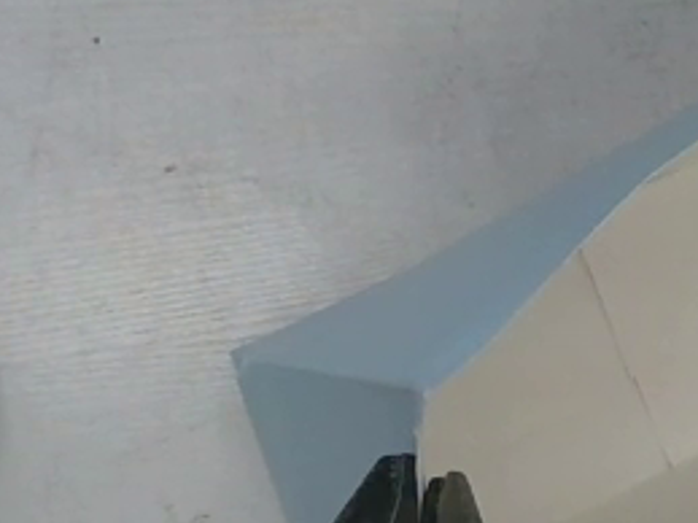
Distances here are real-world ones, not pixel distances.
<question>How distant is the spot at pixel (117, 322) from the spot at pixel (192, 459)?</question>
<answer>2.2 in</answer>
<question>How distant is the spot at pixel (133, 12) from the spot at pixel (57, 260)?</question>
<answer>3.8 in</answer>
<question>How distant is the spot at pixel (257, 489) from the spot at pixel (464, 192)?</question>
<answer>5.4 in</answer>
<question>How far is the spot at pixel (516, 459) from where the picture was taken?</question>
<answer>9.8 in</answer>
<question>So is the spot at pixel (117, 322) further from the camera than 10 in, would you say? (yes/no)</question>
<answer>yes</answer>
